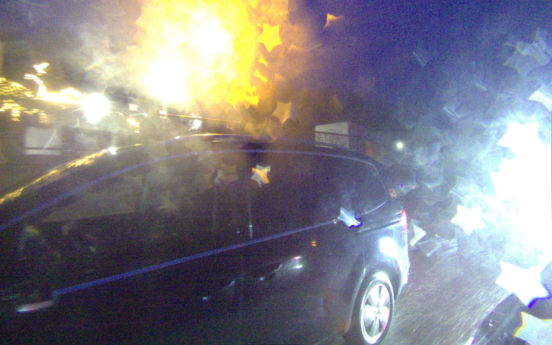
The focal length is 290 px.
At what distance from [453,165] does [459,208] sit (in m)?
63.4

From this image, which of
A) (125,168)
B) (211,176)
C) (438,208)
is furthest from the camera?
(438,208)

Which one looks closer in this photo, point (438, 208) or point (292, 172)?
point (292, 172)

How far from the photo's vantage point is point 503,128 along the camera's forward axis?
90.9ft

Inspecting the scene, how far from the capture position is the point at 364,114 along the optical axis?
72.6 m

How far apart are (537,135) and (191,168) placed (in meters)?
76.1

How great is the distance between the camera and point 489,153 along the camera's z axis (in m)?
28.4

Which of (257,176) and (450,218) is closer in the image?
(257,176)

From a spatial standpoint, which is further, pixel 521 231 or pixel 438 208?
pixel 438 208

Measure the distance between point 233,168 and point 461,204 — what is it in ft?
41.0

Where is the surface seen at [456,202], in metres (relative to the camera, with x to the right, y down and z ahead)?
(8.32, 1.43, 12.88)

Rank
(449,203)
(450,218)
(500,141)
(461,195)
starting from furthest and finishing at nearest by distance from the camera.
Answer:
(500,141) → (461,195) → (449,203) → (450,218)

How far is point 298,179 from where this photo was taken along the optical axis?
2135 millimetres

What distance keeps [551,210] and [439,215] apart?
6.04 meters

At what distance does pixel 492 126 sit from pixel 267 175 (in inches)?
1358

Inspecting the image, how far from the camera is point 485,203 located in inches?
479

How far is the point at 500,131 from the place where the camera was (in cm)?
2772

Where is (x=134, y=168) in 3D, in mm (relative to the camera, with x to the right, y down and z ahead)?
(-654, -3, 1354)

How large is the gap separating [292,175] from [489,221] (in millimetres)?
9279

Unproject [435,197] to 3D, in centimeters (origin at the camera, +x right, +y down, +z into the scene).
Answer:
(878, 144, 1535)

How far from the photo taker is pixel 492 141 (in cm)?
2821

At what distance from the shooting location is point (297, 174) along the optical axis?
195cm

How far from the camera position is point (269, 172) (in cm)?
183
